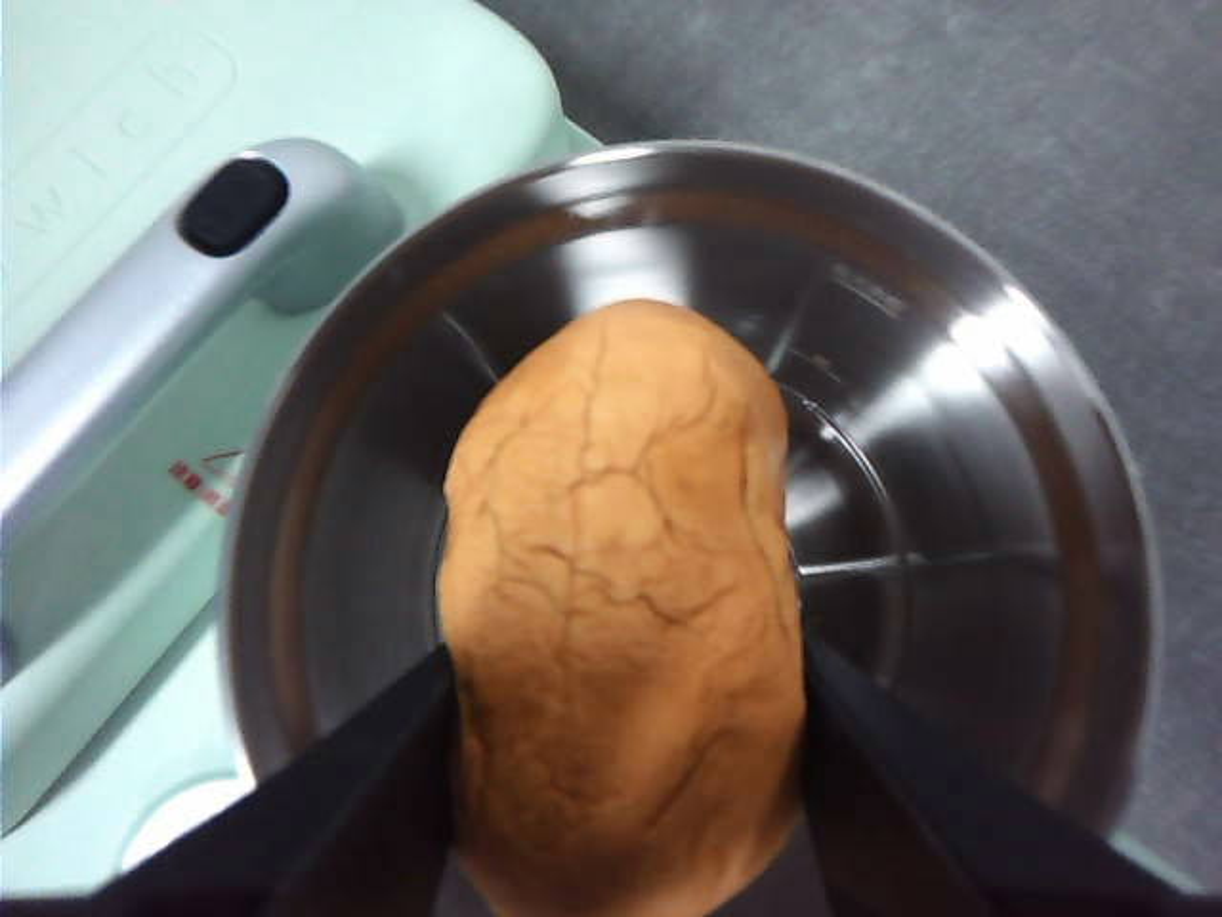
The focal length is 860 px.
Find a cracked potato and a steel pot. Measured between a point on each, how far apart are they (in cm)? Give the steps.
Cracked potato: pixel (621, 612), depth ≈ 9.9 cm
Steel pot: pixel (993, 480), depth ≈ 16.5 cm
Difference in the image plane ≈ 7.2 cm
Depth difference = 16.5 − 9.9 = 6.6 cm
Straight-line distance = √(difference in the image plane² + depth difference²) = √(7.2² + 6.6²) = 9.8 cm
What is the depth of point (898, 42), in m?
0.323
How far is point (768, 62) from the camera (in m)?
0.321
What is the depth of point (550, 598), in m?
0.101
